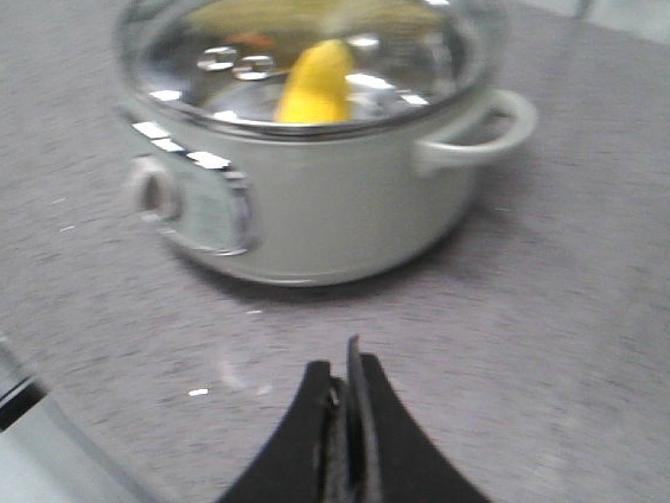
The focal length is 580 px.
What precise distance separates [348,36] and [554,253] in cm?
23.0

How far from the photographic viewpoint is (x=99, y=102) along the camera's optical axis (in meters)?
0.556

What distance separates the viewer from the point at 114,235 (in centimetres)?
43.4

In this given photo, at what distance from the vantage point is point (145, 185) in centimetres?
32.9

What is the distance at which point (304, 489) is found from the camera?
0.072 metres

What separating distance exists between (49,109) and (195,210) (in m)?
0.305

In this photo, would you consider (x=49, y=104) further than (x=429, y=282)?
Yes

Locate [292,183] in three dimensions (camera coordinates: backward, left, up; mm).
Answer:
(-307, 23, 36)

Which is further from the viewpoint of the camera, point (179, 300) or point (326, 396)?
point (179, 300)

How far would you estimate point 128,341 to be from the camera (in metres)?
0.371

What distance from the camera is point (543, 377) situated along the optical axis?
1.159ft

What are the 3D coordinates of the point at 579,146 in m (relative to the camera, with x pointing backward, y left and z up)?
(-0.511, -0.212, 0.091)

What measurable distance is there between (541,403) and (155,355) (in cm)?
23.2

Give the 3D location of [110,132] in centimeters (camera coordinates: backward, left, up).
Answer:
(-52.3, 20.0, 10.7)

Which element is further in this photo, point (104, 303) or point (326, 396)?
point (104, 303)

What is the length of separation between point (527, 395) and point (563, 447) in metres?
0.034

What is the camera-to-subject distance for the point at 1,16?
0.678 m

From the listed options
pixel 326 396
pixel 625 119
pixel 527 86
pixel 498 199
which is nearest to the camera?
pixel 326 396

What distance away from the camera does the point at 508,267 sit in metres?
0.414

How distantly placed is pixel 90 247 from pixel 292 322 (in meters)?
0.164

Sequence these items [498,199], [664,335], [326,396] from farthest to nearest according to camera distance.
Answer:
[498,199]
[664,335]
[326,396]

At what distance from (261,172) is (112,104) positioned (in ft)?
1.043

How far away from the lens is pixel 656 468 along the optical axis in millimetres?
316
